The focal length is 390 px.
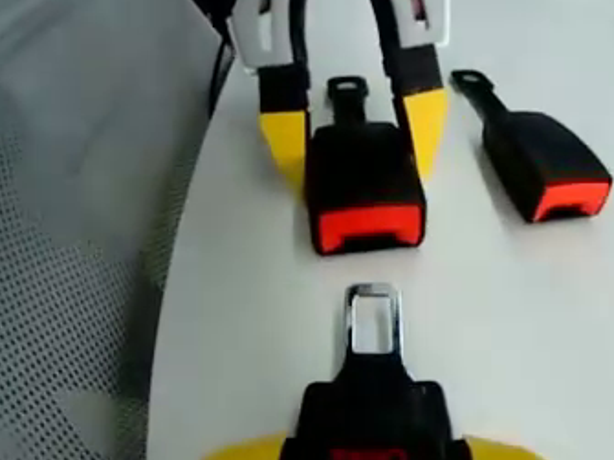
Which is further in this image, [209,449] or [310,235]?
[310,235]

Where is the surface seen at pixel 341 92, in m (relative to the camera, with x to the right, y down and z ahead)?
(0.022, -0.096, 0.256)

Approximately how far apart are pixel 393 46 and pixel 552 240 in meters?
0.121

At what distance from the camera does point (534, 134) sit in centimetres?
17.4

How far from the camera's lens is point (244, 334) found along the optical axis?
15.6 cm

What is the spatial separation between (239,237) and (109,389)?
0.100m

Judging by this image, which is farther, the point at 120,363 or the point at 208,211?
the point at 208,211

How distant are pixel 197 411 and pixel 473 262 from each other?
0.135 m

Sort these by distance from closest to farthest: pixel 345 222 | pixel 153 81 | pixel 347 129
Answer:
pixel 345 222, pixel 347 129, pixel 153 81

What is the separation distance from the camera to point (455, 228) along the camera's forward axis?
0.175m

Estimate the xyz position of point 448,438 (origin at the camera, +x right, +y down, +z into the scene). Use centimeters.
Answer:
(4.3, 6.5, 10.1)

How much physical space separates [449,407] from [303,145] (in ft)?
0.428

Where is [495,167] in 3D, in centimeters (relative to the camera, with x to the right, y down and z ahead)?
(10.3, -3.7, 19.5)

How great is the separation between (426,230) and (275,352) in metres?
0.083

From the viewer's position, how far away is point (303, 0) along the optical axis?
159mm

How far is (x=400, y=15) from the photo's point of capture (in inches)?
5.96

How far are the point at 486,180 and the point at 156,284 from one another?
0.193 meters

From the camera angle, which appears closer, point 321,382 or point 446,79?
point 321,382

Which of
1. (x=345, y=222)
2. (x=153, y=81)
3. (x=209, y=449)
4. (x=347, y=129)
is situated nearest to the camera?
(x=209, y=449)

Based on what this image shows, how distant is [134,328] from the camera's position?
184mm

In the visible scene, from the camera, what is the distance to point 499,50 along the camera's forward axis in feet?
0.991

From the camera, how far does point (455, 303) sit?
150 mm

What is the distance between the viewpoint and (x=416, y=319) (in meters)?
0.149
